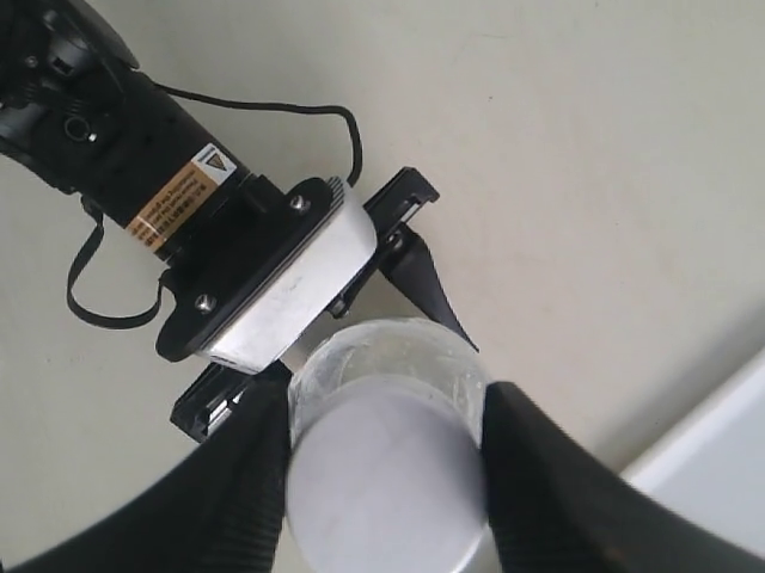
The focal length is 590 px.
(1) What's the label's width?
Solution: The label: about 15 millimeters.
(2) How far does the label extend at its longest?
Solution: It's 52 millimeters long.
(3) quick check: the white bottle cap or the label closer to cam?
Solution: That would be the white bottle cap.
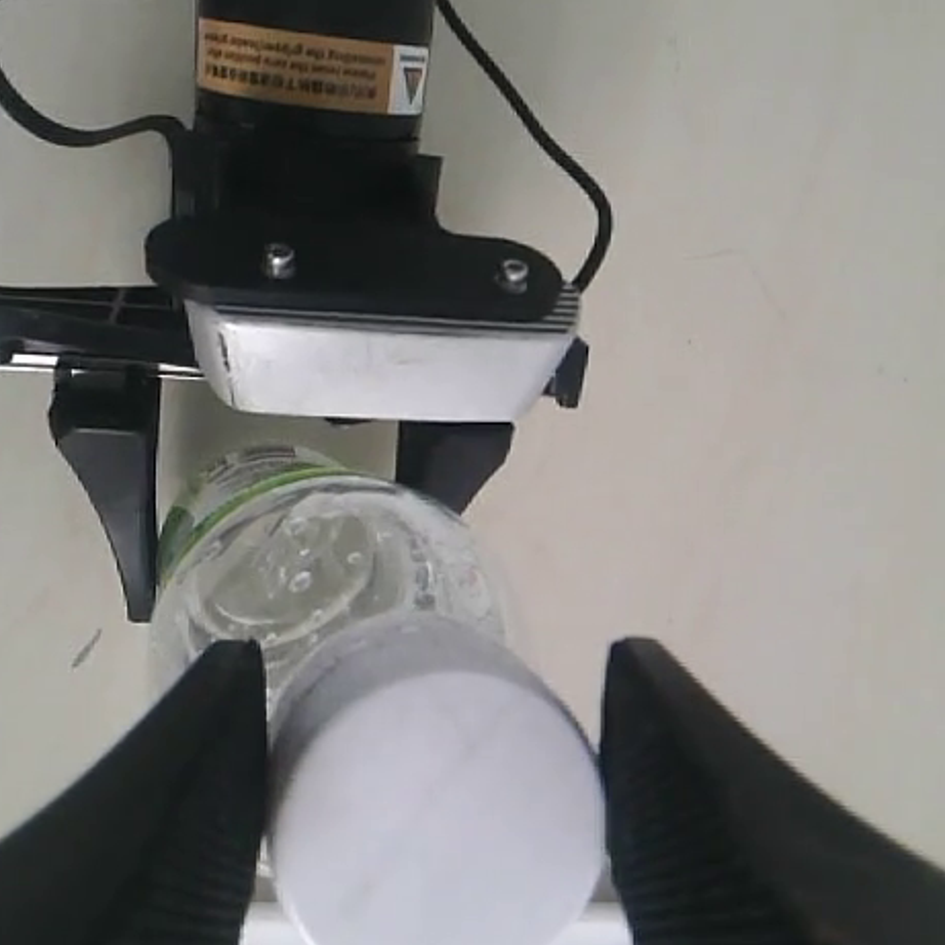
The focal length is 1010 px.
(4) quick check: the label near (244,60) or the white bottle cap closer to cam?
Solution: That would be the white bottle cap.
